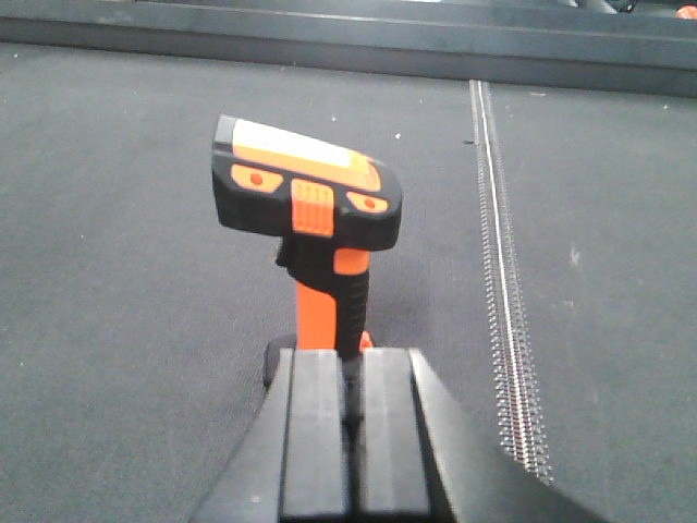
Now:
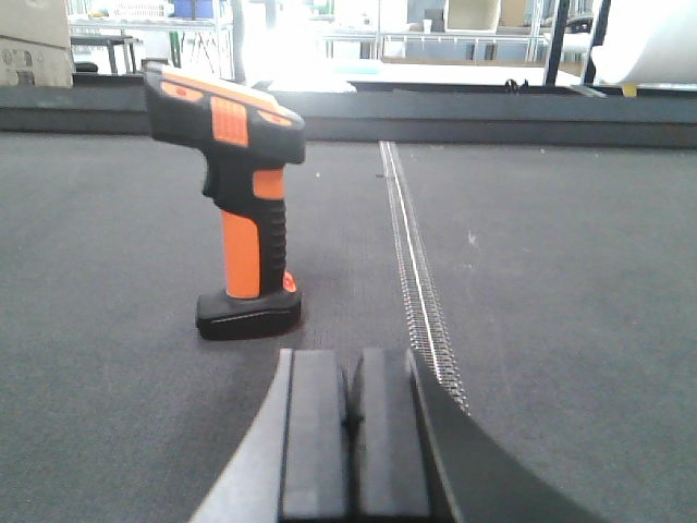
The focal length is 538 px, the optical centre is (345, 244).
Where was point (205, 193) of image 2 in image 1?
[279, 262]
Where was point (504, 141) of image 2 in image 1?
[620, 88]
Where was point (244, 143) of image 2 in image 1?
[328, 233]
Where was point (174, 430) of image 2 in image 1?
out of view
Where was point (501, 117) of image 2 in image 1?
[621, 59]
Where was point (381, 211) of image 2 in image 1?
[469, 202]
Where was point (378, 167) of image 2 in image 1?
[467, 126]
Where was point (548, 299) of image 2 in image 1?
[663, 370]
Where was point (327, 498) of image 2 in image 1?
moved
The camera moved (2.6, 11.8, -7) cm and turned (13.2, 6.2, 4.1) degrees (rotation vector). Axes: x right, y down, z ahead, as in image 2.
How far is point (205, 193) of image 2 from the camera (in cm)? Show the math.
Match in image 1: (279, 262)
Lens distortion: small
Without the rotation = (279, 262) rotated by (-13.2, -6.2, -4.1) degrees = (221, 398)
Parallax in y = 398 - 193 = 205 px
Pixels from centre = 398 - 244 = 154 px
Depth = (focal length * move down - pixels from centre * move ahead) / parallax = (538 * 11.8 - 154 * (-7)) / 205 = (6348.4 - (-1078)) / 205 = 7426.4 / 205 = 36.2 cm
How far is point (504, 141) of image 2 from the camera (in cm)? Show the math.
Match in image 1: (620, 88)
Lens distortion: small
Without the rotation = (620, 88) rotated by (-13.2, -6.2, -4.1) degrees = (534, 205)
Parallax in y = 205 - 141 = 64 px
Pixels from centre = 205 - 244 = -39 px
Depth = (focal length * move down - pixels from centre * move ahead) / parallax = (538 * 11.8 - (-39) * (-7)) / 64 = (6348.4 - 273) / 64 = 6075.4 / 64 = 94.9 cm
